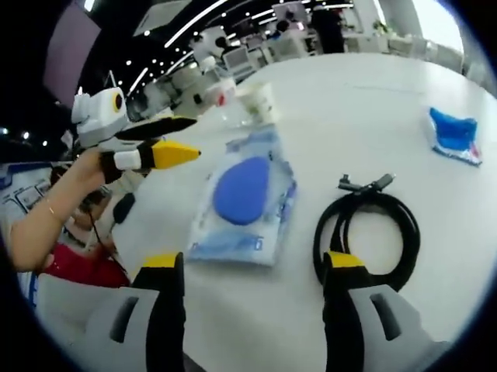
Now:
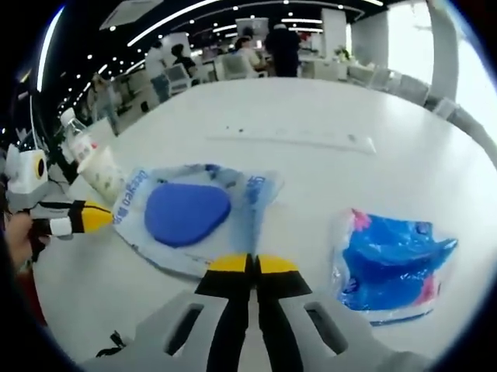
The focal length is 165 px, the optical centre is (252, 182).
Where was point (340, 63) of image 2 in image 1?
[380, 36]
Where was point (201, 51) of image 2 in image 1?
[242, 40]
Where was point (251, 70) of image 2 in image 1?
[302, 51]
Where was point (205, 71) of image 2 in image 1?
[254, 58]
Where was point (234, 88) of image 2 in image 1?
[312, 62]
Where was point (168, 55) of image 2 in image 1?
[214, 47]
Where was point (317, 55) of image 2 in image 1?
[354, 30]
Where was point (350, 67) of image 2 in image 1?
[390, 40]
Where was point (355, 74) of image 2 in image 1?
[396, 46]
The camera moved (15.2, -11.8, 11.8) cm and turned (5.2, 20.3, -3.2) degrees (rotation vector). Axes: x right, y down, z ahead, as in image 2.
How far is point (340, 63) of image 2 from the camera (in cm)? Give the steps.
Match in image 1: (380, 36)
Lens distortion: too large to triangulate
Depth by eye ≈ 185.8 cm
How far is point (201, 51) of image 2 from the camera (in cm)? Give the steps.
Match in image 1: (242, 40)
Lens distortion: too large to triangulate
Depth by eye ≈ 237.2 cm
